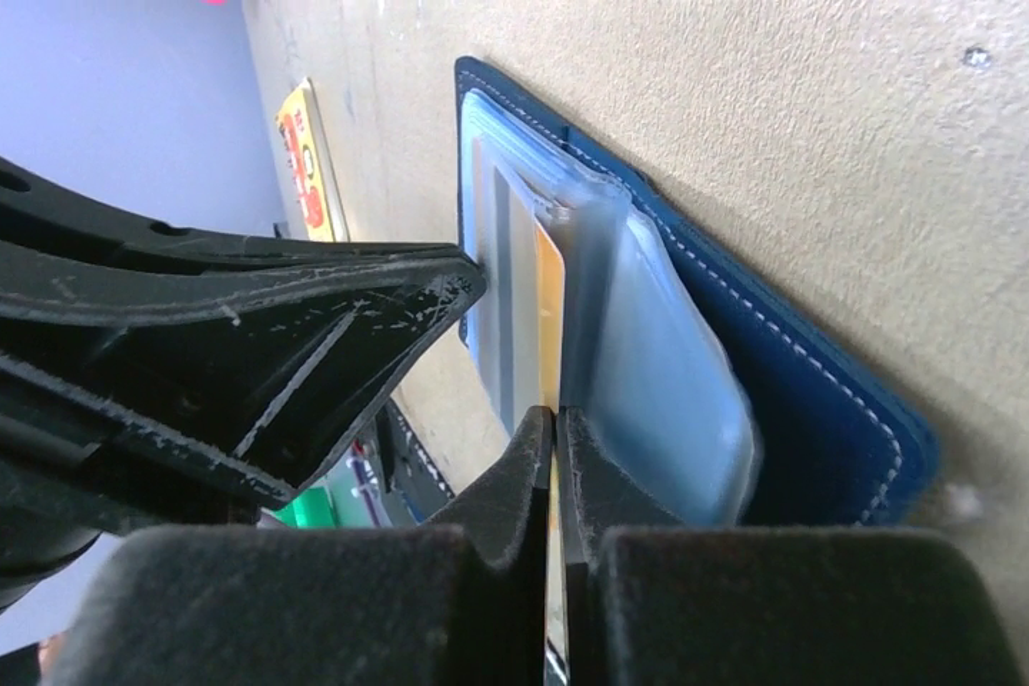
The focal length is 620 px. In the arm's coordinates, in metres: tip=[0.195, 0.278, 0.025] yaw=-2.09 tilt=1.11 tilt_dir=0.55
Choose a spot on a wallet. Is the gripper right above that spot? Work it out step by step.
Wallet: at (846, 443)
Where the gripper would land: (617, 397)
Gap right in the image ≈ 0.066 m
Gap up in the image ≈ 0.026 m (measured parallel to the ground, though from here the point appears below the landing spot)
Image right, in the arm's axes = (cos(yaw), sin(yaw)) = (cos(-2.09), sin(-2.09)) = (-0.496, -0.868)
Image up, in the arm's axes = (-sin(yaw), cos(yaw)) = (0.868, -0.496)
Move = gap right · image right + gap up · image up = 0.066 · (-0.496, -0.868) + 0.026 · (0.868, -0.496) = (-0.010, -0.070) m
Goal = tip + move = (0.195, 0.278) + (-0.010, -0.070) = (0.185, 0.208) m
Distance to move = √((-0.010)² + (-0.070)²) = 0.071 m
Lined up (within 0.02 m)? 0.071 ≥ 0.02, so no
